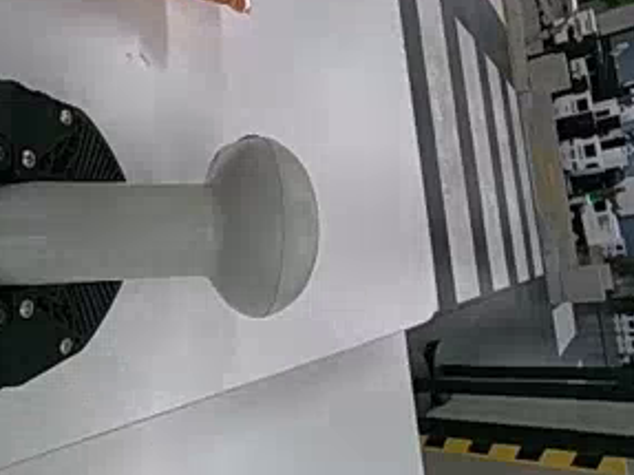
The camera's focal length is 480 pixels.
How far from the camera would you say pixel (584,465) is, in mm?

roughly 1903mm

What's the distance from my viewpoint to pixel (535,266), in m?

roughly 5.465m

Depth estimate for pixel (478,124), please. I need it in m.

roughly 4.121m

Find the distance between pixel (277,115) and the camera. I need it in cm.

roughly 32.8cm

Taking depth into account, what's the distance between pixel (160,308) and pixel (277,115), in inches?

roughly 6.3in

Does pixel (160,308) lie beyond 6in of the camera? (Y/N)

Y

